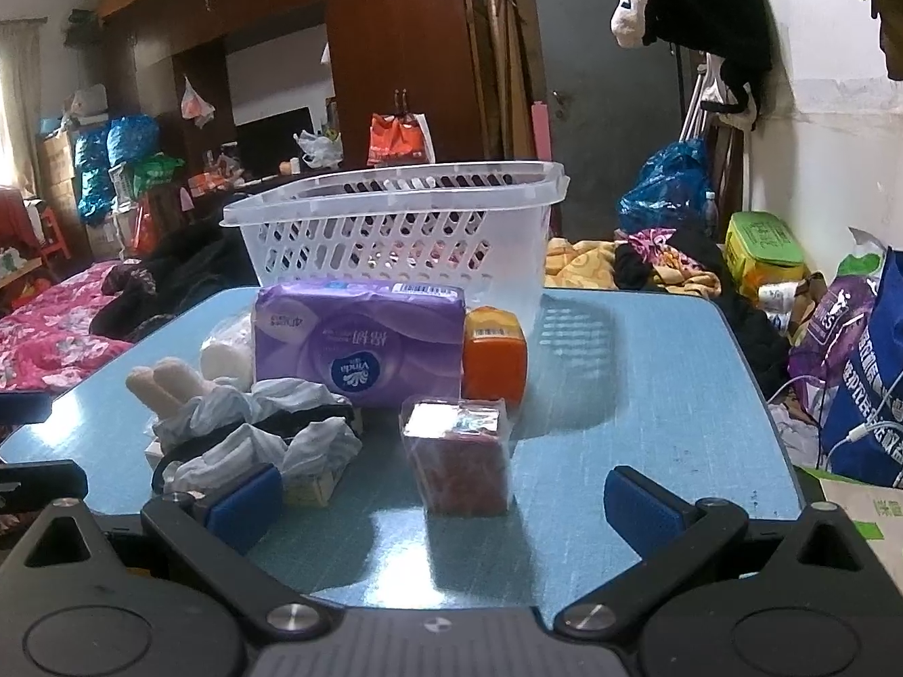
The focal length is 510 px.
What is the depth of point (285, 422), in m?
0.229
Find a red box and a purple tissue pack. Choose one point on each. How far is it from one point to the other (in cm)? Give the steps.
Red box: at (459, 452), depth ~ 21.2 cm
Purple tissue pack: at (357, 344), depth ~ 26.9 cm
Difference across the image ~ 7.1 cm
Depth difference = 26.9 - 21.2 = 5.7 cm
Straight-line distance = sqrt(difference across the image**2 + depth difference**2) = sqrt(7.1**2 + 5.7**2) = 9.1 cm
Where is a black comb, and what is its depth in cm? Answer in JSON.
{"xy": [262, 425], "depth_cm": 22.7}
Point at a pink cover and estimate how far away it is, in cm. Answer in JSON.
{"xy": [26, 337], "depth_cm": 119.6}
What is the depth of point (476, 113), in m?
2.319
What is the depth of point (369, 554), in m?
0.223
